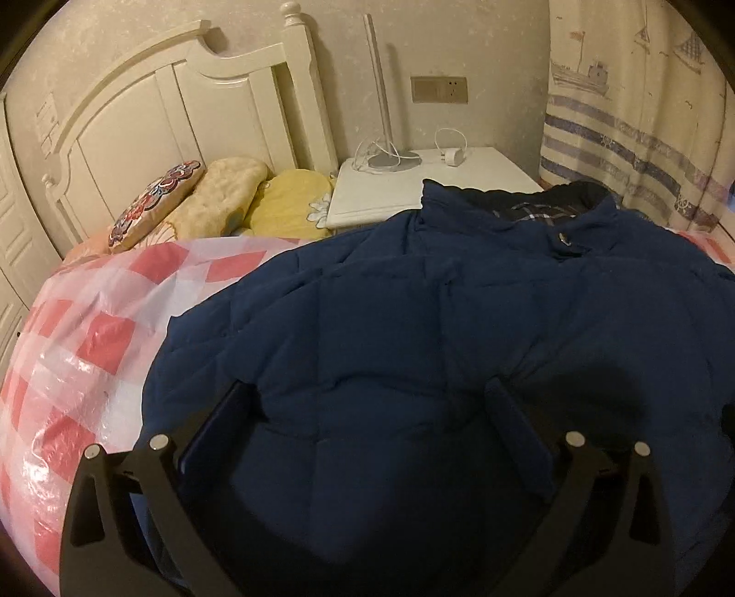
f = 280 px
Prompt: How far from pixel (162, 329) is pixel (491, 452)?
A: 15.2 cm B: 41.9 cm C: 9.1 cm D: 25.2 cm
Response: D: 25.2 cm

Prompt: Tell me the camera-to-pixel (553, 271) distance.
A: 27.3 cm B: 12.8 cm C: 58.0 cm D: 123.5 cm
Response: B: 12.8 cm

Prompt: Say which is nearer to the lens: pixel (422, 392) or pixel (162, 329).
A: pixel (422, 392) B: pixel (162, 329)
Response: A: pixel (422, 392)

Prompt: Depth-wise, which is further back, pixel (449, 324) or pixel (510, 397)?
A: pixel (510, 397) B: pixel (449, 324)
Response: B: pixel (449, 324)

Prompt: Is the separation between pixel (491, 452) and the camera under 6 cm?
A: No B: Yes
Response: A: No

